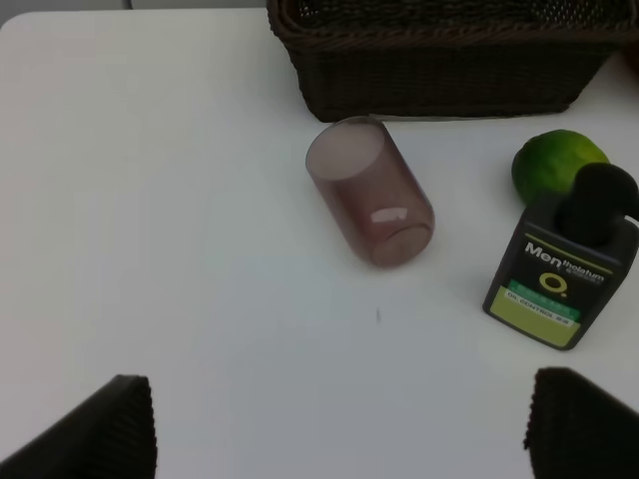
The photo shows the dark green bottle seen at (564,270), relative to the dark basket seen at (449,60), on the right.
Since the cup seen at (369,205) won't move, the dark green bottle seen at (564,270) must go to the left in the image to meet it.
Toward the dark basket seen at (449,60), the cup seen at (369,205) must move in the image in this vertical direction: up.
The way the dark green bottle seen at (564,270) must go, vertically in the frame, to land at the dark basket seen at (449,60) is up.
